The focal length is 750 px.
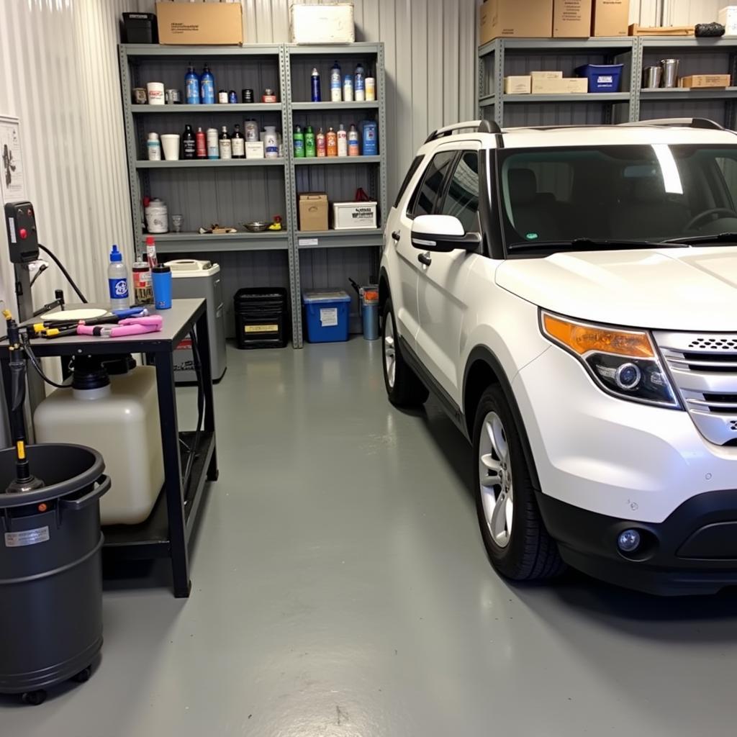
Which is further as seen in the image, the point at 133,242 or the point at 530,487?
the point at 133,242

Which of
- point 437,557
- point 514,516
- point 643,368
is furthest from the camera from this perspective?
point 437,557

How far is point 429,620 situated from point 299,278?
4.81 metres

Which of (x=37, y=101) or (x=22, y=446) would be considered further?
(x=37, y=101)

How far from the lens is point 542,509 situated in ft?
7.66

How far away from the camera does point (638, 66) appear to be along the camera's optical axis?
6.71 meters

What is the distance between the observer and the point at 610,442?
2.09m

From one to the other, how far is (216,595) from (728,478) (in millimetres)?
1785

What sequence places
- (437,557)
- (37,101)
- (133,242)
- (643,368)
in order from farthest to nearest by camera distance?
(133,242), (37,101), (437,557), (643,368)

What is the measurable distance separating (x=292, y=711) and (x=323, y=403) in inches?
121

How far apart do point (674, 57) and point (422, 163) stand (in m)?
4.33

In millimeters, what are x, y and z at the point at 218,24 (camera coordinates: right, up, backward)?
(-1259, 2889, -6301)

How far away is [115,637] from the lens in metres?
2.52

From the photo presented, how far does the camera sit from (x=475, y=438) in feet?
9.62

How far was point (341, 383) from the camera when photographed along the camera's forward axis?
220 inches

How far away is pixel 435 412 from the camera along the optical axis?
189 inches

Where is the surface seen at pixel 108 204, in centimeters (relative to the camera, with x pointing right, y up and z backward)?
(-183, 116, -528)

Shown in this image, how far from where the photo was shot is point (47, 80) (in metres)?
3.83

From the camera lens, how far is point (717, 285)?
7.47ft

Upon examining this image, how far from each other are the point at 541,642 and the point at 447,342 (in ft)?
4.45

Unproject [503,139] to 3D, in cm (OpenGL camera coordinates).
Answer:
(59, 99, -327)

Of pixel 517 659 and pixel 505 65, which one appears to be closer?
pixel 517 659

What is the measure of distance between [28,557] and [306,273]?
5595 mm
